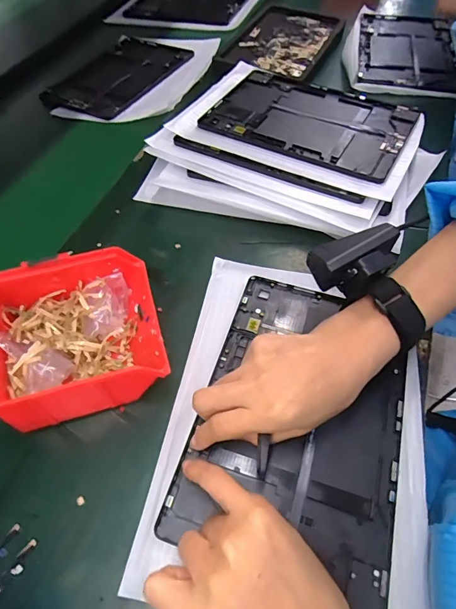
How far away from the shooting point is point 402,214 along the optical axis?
16.67 inches

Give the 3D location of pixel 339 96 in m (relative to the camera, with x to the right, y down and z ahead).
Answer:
(0.146, -0.273, 0.503)

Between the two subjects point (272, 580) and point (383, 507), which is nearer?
point (272, 580)

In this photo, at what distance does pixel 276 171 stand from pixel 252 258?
0.341 ft

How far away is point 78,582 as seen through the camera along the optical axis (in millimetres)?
255

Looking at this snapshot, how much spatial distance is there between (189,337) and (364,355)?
0.155 meters

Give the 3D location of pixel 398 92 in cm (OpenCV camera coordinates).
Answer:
(25.8, -32.0, 58.0)

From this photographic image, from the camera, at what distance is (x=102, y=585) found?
10.07 inches

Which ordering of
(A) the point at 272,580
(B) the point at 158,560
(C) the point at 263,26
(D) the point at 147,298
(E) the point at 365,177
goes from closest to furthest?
(A) the point at 272,580, (B) the point at 158,560, (D) the point at 147,298, (E) the point at 365,177, (C) the point at 263,26

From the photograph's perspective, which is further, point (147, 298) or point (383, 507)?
point (147, 298)

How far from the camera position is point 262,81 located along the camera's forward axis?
533 mm

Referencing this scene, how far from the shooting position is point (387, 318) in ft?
0.948

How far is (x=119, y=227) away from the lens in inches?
16.94

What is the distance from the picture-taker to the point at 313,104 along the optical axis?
1.642 feet

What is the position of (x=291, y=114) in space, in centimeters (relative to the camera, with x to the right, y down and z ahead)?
(8.1, -24.1, 48.7)

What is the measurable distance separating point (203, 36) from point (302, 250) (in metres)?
0.549

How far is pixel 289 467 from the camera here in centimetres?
28.9

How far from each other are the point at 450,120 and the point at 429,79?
0.072m

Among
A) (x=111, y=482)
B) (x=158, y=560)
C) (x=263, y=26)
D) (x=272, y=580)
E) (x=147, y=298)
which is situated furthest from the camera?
(x=263, y=26)

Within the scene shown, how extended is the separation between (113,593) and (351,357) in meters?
0.225

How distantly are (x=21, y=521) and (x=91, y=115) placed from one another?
52.7cm

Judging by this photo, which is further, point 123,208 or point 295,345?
point 123,208

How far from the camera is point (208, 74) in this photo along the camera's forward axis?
2.003ft
